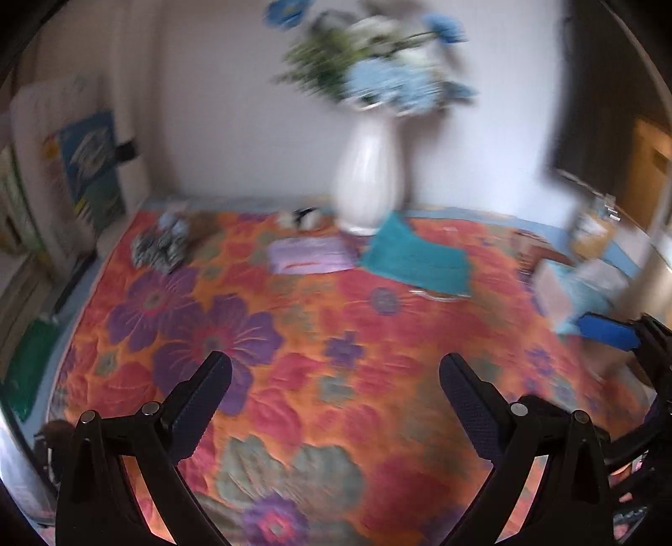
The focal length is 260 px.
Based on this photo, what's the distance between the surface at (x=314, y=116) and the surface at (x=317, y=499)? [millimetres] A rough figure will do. 441
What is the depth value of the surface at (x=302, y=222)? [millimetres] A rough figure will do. 313
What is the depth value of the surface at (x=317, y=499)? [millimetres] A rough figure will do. 117
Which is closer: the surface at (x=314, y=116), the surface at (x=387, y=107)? surface at (x=387, y=107)
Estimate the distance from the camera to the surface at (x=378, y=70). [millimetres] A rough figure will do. 194
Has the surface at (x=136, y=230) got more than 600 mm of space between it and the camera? No
